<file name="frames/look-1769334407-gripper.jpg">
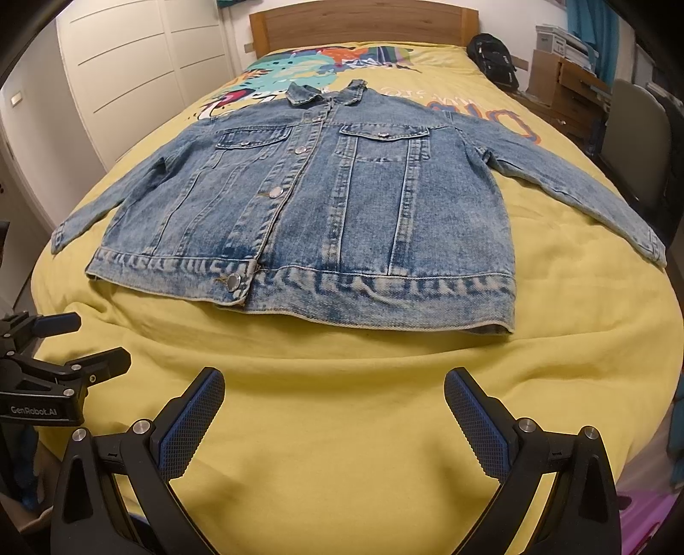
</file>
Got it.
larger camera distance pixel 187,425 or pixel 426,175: pixel 426,175
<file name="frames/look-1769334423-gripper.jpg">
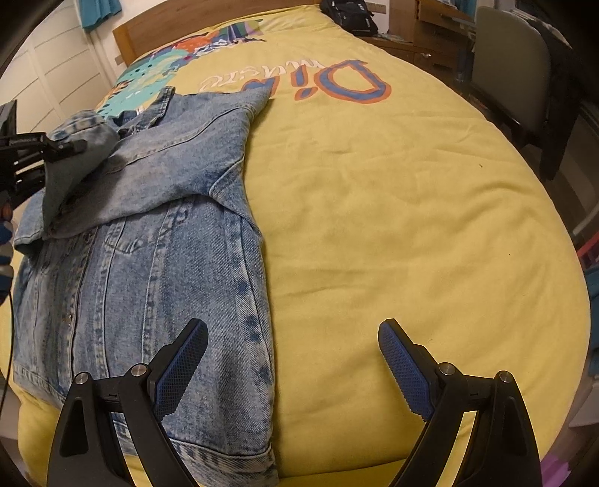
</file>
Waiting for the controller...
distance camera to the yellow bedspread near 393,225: 0.164 meters
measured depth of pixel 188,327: 0.097 meters
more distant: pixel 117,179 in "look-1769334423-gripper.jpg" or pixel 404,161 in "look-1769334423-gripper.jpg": pixel 117,179 in "look-1769334423-gripper.jpg"
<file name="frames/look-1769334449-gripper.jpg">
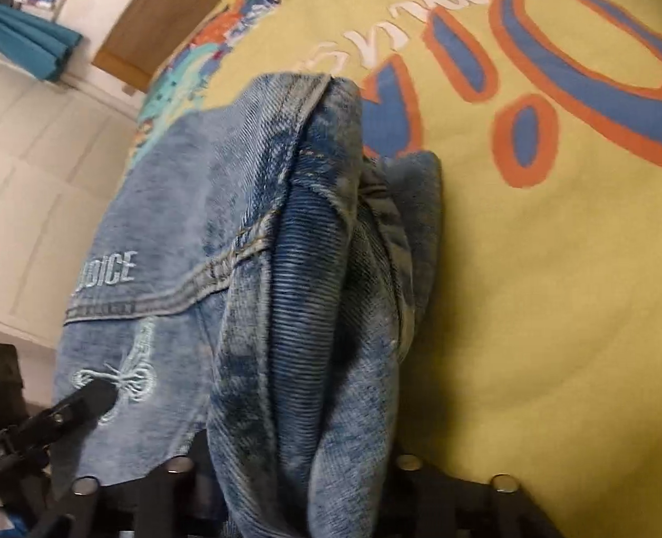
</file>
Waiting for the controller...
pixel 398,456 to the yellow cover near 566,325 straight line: 0.067 meters
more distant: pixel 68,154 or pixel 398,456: pixel 68,154
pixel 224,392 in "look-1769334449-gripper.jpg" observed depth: 0.072 meters
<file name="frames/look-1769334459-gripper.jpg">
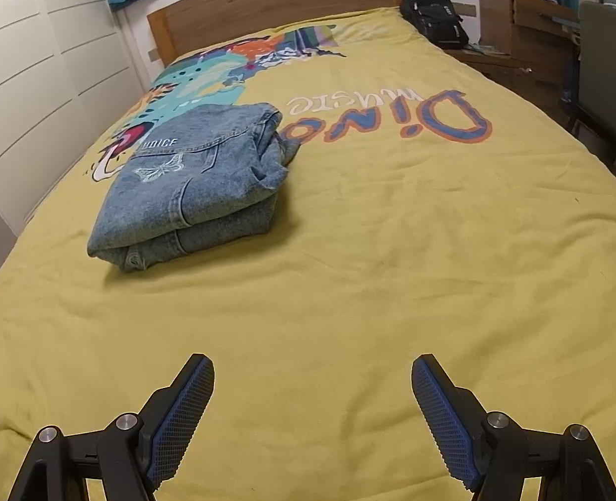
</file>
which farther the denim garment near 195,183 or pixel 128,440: the denim garment near 195,183
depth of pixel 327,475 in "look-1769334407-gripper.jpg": 0.135 meters
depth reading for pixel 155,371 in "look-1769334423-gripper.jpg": 0.065 meters
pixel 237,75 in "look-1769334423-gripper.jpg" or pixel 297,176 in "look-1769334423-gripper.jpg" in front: pixel 297,176 in "look-1769334423-gripper.jpg"
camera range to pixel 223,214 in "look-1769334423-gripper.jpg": 0.177 meters
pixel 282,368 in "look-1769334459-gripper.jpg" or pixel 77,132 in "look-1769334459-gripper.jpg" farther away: pixel 77,132 in "look-1769334459-gripper.jpg"
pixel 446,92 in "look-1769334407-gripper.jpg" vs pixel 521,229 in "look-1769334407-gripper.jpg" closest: pixel 521,229 in "look-1769334407-gripper.jpg"
